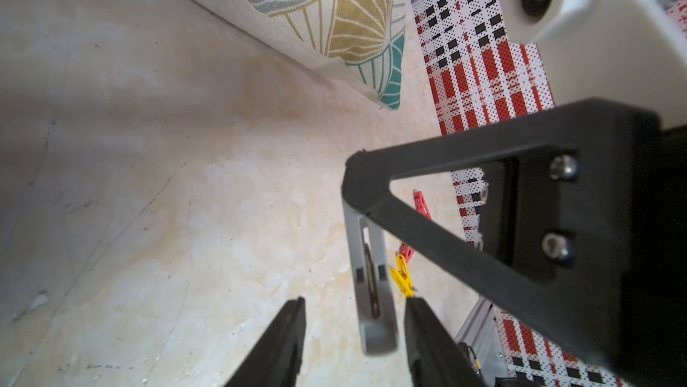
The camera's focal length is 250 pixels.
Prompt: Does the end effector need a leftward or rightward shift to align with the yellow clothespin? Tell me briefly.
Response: Right, I think.

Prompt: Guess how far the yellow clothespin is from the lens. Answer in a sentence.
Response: I'd say 13.7 inches.

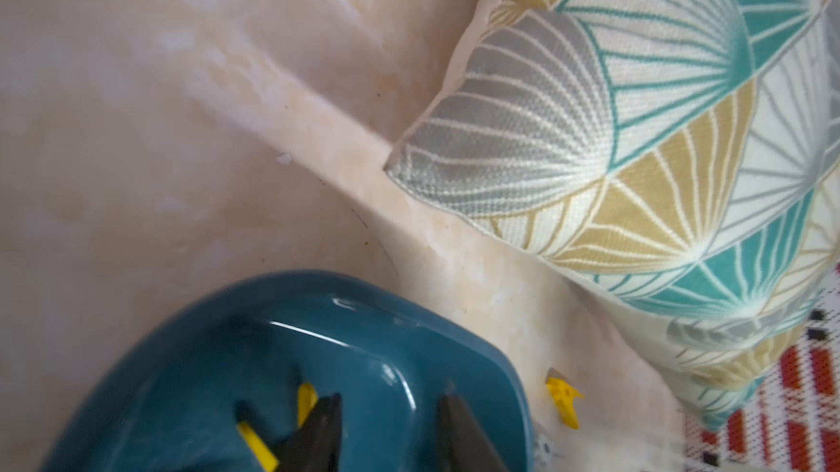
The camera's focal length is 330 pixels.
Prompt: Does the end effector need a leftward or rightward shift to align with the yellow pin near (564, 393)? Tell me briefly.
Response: Right, I think.

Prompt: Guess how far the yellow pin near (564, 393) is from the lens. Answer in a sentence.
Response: I'd say 11.1 inches.

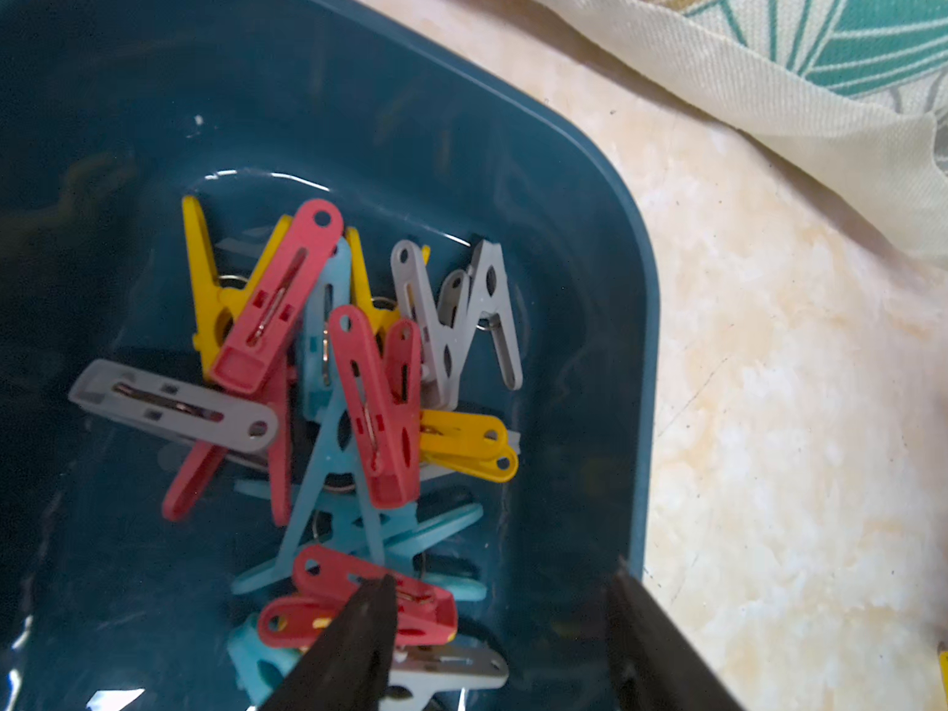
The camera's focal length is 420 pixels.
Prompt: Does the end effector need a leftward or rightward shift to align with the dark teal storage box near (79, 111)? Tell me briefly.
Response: Left, I think.

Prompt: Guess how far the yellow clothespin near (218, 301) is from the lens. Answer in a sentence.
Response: I'd say 5.0 inches.

